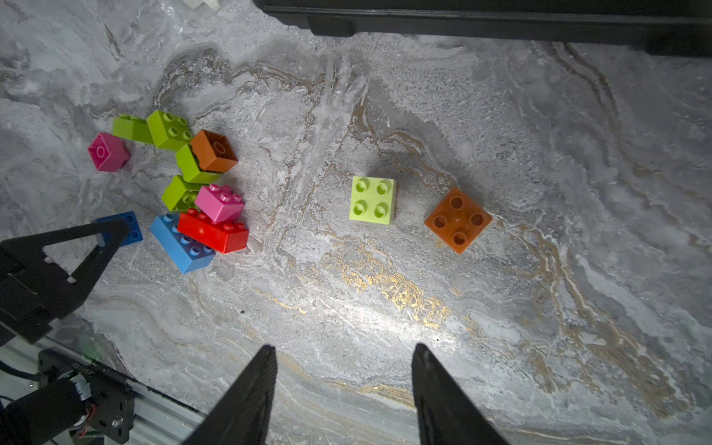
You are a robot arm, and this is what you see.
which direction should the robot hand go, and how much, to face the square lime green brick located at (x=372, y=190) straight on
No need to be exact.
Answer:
Right: 0.02m, then up: 0.02m
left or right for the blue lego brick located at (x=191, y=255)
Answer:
Left
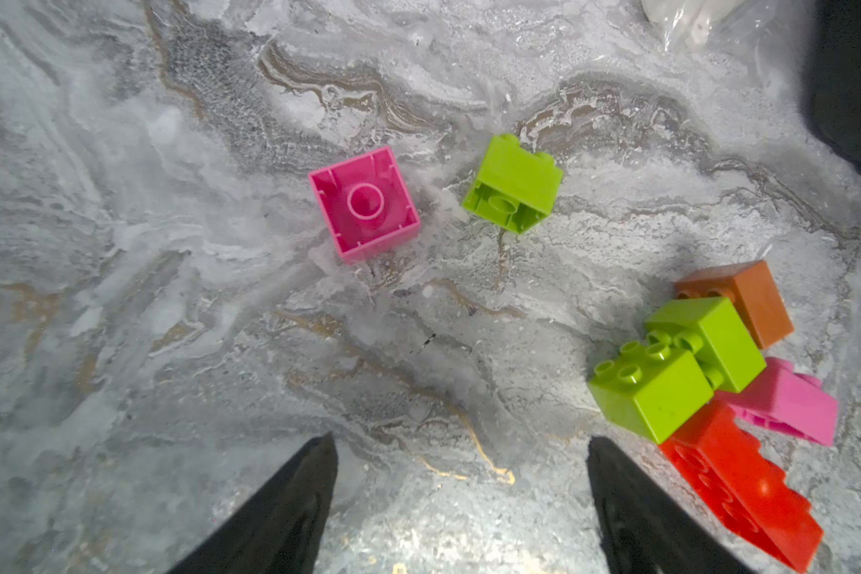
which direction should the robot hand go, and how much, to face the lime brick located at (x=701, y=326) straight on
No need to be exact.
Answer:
Right: 0.10m, then up: 0.01m
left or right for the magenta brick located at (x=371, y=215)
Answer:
Left
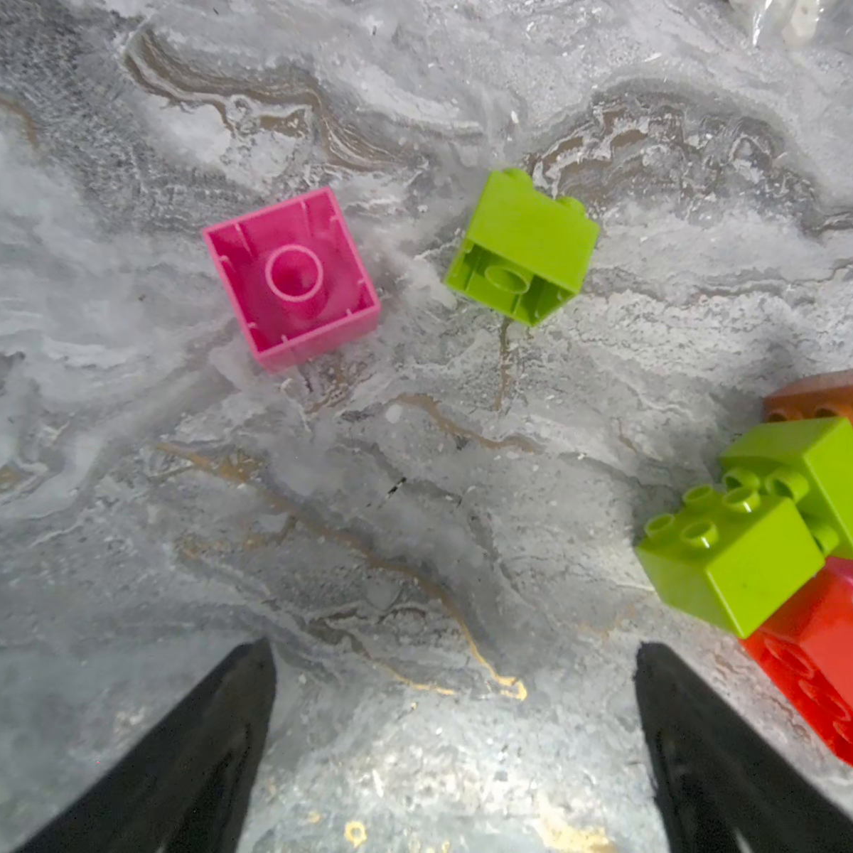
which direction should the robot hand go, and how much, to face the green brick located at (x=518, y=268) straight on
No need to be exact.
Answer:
Right: 0.02m, then up: 0.06m
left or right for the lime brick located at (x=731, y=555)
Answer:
Right
